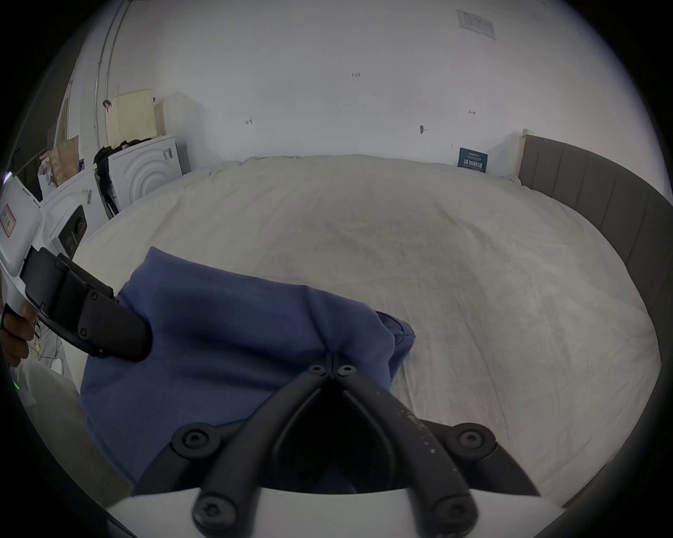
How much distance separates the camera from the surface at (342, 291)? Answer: 6.8 inches
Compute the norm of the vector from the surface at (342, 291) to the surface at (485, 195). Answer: 19.3 inches
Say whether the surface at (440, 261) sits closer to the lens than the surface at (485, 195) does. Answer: yes
